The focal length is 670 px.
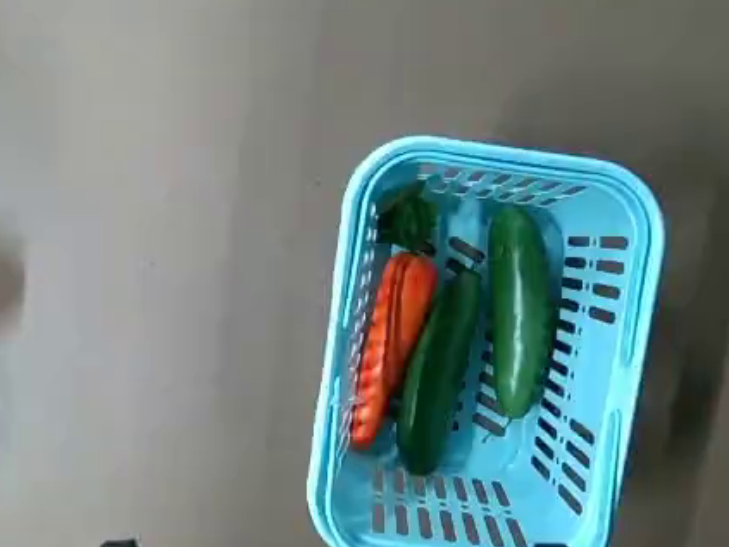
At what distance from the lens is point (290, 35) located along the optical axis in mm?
551

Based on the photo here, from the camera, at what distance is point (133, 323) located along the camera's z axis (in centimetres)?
56.6

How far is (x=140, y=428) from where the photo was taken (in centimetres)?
57.2

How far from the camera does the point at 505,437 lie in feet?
1.852

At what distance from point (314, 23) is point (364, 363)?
0.277 metres

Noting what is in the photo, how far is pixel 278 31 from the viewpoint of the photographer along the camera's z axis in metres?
0.551

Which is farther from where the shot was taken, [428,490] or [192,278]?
[192,278]

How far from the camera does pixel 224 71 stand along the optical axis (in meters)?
0.553

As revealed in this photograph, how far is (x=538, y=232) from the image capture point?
1.747ft

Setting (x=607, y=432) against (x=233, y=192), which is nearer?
(x=607, y=432)

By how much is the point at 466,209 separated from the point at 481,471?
22.3cm

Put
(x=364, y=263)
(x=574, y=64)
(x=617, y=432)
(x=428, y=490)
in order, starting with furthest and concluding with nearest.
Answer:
1. (x=574, y=64)
2. (x=428, y=490)
3. (x=364, y=263)
4. (x=617, y=432)

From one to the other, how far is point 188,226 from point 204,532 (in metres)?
0.267

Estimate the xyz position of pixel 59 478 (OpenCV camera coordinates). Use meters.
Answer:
(-0.266, 0.179, 0.575)

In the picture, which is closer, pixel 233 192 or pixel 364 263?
pixel 364 263

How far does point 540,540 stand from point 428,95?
354 mm

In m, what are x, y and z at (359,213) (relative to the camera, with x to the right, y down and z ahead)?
(-0.003, -0.036, 0.410)

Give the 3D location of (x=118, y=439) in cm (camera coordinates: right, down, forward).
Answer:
(-21.3, 14.4, 57.3)

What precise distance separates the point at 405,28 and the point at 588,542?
16.14 inches

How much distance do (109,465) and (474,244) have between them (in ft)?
1.207

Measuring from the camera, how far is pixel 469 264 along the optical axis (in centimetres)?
55.8

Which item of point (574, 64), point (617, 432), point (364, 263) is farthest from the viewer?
point (574, 64)

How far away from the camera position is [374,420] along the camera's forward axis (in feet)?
1.792
